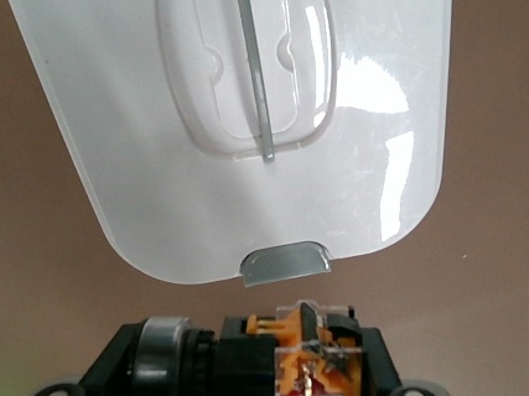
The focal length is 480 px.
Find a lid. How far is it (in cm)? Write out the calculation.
Position in the image: (236, 38)
Endpoints: (41, 81), (446, 81)
Size in the image = 446 − 41 = 405 px
Actual size ≈ 23.7 cm
Distance = focal length × actual size ÷ size in the image = 480 × 23.7 ÷ 405 = 28.1 cm
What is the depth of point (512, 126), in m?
0.492
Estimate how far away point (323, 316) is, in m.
0.150
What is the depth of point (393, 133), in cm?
30.8
